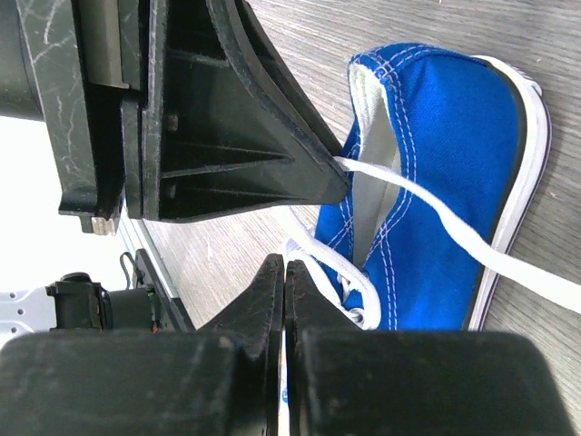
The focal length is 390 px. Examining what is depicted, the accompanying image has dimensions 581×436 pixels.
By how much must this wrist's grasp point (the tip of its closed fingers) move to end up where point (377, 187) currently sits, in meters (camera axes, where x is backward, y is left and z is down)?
(-0.014, -0.038, -0.030)

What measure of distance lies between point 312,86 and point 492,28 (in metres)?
0.125

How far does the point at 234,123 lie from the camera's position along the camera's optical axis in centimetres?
12.9

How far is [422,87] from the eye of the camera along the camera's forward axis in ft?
0.437

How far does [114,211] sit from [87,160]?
2.0 cm

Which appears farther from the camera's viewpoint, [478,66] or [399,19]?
[399,19]

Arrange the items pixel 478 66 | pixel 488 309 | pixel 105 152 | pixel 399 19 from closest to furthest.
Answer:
1. pixel 105 152
2. pixel 478 66
3. pixel 488 309
4. pixel 399 19

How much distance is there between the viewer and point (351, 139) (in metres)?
0.159

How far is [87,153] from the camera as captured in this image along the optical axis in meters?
0.105

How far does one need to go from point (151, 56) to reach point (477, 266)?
0.140 meters

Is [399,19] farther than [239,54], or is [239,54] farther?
[399,19]

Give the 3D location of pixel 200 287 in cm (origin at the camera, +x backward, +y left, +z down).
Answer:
(-43.5, 10.0, 7.7)

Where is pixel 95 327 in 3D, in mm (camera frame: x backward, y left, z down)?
(-458, 228, 128)

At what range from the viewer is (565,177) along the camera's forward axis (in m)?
0.152

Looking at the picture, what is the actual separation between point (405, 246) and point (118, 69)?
0.411 feet

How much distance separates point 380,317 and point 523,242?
6.8 centimetres

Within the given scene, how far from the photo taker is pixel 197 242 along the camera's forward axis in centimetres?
43.7

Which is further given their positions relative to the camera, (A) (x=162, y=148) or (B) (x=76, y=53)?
(A) (x=162, y=148)

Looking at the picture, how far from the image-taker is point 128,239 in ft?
2.108

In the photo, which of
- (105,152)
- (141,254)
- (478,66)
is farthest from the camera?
(141,254)

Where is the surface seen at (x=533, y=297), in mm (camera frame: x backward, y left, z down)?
(-162, -101, 33)

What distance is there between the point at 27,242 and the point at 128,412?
82.6 centimetres

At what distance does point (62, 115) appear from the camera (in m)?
0.097

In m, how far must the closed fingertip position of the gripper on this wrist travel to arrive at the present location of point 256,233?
0.188

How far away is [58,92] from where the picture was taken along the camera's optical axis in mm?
92

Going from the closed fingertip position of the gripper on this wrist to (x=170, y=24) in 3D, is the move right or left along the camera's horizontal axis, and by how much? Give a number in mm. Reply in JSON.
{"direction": "left", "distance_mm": 28}

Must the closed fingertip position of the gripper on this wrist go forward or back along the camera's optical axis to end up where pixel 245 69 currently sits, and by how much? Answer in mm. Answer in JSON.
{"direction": "back", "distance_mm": 42}
